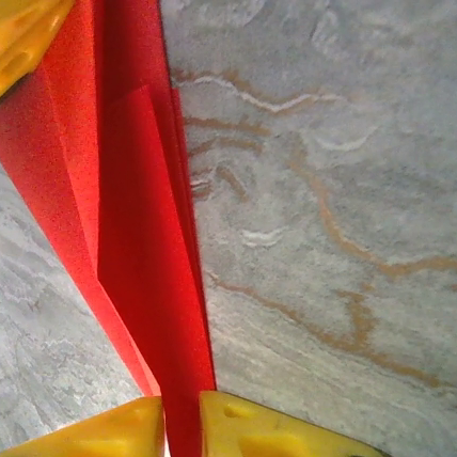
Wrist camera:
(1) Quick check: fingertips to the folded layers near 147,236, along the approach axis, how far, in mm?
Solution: 16 millimeters.
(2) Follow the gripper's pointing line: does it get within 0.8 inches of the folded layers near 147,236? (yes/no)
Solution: No.
